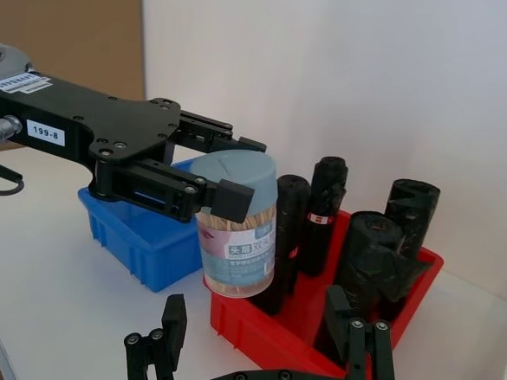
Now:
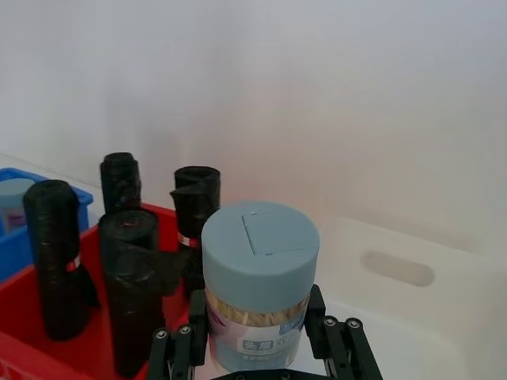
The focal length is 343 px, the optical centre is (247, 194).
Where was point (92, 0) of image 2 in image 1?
[306, 15]
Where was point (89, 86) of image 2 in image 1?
[283, 91]
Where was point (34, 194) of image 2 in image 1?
[285, 185]
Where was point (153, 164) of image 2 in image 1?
hidden
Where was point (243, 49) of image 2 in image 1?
[465, 68]
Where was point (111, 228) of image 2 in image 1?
[362, 228]
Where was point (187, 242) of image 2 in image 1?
hidden
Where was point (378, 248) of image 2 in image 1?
out of view
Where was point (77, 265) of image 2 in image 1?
[295, 255]
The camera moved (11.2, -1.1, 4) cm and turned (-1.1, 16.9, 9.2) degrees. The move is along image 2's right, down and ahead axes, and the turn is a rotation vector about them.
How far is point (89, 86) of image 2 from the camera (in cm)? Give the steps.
In image 1: (283, 91)
Lens distortion: small
With the camera's turn undone = (283, 91) rotated by (1.1, -16.9, -9.2) degrees = (163, 85)
Disparity in x = 163 - 89 = 74 px
Pixels from centre = 163 - 247 = -84 px
Depth = (focal length * move right - pixels from centre * move ahead) / disparity = (343 * 11.2 - (-84) * 4) / 74 = (3841.6 - (-336)) / 74 = 4177.6 / 74 = 56.5 cm
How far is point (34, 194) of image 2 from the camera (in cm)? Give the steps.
In image 1: (285, 185)
Lens distortion: small
With the camera's turn undone = (285, 185) rotated by (1.1, -16.9, -9.2) degrees = (181, 180)
Disparity in x = 181 - 34 = 147 px
Pixels from centre = 181 - 247 = -66 px
Depth = (focal length * move right - pixels from centre * move ahead) / disparity = (343 * 11.2 - (-66) * 4) / 147 = (3841.6 - (-264)) / 147 = 4105.6 / 147 = 27.9 cm
